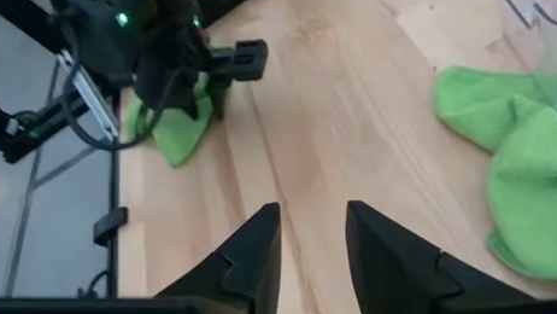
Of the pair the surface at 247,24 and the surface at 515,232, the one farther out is the surface at 247,24.
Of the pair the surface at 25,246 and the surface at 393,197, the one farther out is the surface at 25,246.
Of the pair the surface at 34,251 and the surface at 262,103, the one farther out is the surface at 34,251.
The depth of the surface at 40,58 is 3158 mm.
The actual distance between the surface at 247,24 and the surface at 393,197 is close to 356 mm.
